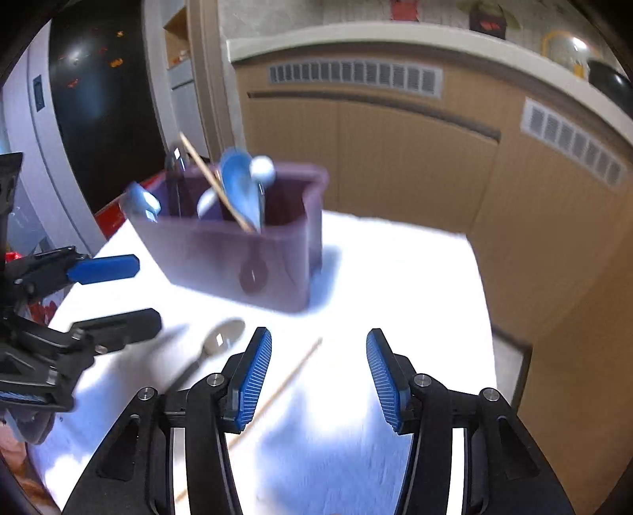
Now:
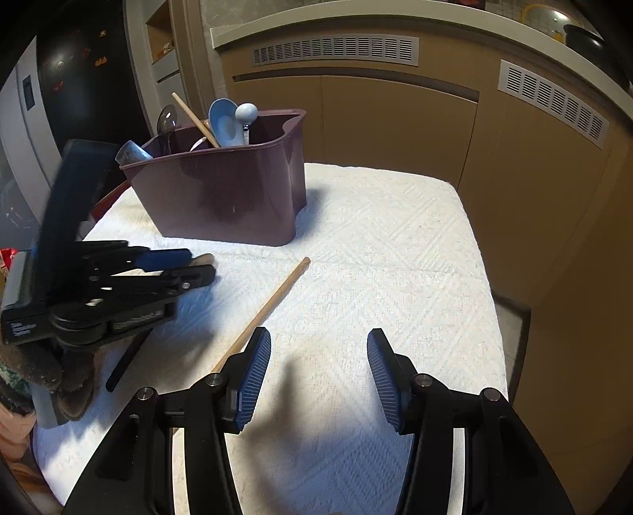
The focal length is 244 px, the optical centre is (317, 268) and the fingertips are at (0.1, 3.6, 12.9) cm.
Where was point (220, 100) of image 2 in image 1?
[235, 153]
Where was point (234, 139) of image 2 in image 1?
[247, 198]
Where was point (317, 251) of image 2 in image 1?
[332, 321]
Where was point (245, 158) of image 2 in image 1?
[263, 245]
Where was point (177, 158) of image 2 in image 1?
[188, 229]
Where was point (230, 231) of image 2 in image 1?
[242, 292]
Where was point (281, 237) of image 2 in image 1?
[295, 304]
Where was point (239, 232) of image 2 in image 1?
[253, 294]
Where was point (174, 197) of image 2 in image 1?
[184, 257]
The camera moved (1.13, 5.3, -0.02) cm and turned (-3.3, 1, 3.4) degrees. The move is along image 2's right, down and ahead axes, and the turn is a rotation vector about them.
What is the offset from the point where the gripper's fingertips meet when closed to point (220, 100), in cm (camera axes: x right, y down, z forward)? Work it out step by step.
In image 1: (235, 153)
Lens distortion: too large to triangulate
Estimated depth ≈ 18.1 cm
Right of the camera ≈ -9.3 cm
Down from the camera ≈ -16.3 cm
Offset = (right, down, depth) - fingertips = (-9.3, -16.3, 18.1) - (0.1, 3.6, 12.9) = (-9.4, -19.9, 5.2) cm
Between the fingers? no
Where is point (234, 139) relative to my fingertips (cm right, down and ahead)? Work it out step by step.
In image 1: (247, 198)
Lens distortion: too large to triangulate
Estimated depth ≈ 20.5 cm
Right of the camera ≈ -8.1 cm
Down from the camera ≈ -12.6 cm
Offset = (right, down, depth) - fingertips = (-8.1, -12.6, 20.5) - (0.1, 3.6, 12.9) = (-8.2, -16.2, 7.6) cm
Between the fingers? no
